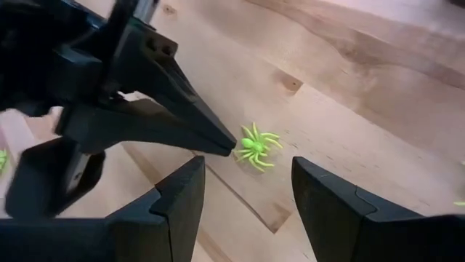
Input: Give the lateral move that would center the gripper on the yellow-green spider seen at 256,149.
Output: Right by 0.6 cm.
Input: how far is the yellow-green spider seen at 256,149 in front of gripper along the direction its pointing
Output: About 4.8 cm.
